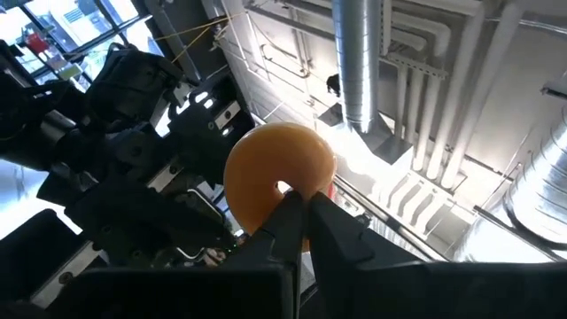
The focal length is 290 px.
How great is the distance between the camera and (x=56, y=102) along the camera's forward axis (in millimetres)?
222

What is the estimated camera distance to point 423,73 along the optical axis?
229.3 cm

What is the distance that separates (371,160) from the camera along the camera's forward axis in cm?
313.6

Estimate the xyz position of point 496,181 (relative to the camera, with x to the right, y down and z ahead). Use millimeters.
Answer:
(1968, 207, 2614)

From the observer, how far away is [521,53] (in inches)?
73.23

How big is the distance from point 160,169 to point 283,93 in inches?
181.09

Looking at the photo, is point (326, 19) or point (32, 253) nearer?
point (32, 253)

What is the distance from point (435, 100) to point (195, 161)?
268.4 cm

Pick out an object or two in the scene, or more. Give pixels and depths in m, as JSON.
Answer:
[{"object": "orange underside", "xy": [266, 173], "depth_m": 0.106}]

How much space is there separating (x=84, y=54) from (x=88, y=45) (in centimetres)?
13.2

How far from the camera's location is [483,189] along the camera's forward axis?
9.138 feet

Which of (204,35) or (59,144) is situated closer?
(59,144)

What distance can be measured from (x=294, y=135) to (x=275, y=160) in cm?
1.2

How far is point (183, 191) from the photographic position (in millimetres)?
204

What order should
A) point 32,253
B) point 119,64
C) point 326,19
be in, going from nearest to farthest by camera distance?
point 32,253 < point 119,64 < point 326,19

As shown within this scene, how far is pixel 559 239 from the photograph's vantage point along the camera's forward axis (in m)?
1.81

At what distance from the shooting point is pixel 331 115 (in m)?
3.46

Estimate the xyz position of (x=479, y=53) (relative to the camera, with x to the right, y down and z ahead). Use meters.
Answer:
(1.365, -0.726, 1.967)
